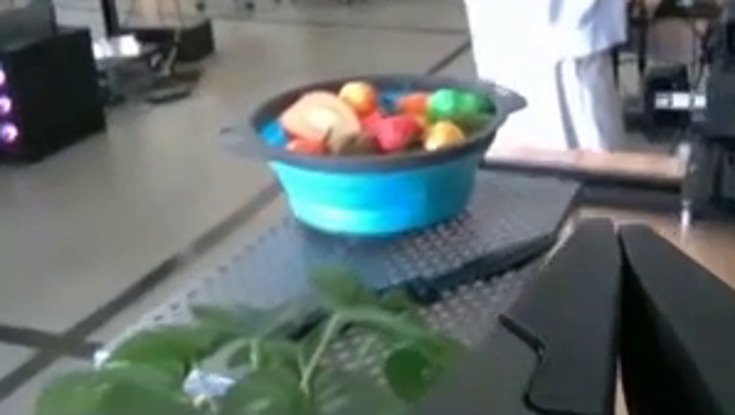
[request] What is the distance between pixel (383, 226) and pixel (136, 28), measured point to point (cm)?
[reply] That's roughly 413.0cm.
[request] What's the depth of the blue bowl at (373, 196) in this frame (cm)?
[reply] About 56.4cm.
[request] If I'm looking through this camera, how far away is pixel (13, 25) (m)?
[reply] 3.664m.
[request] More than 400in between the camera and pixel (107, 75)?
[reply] No.
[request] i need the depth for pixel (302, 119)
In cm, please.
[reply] 61.4cm from the camera.
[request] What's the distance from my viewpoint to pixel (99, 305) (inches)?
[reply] 98.9in or so.
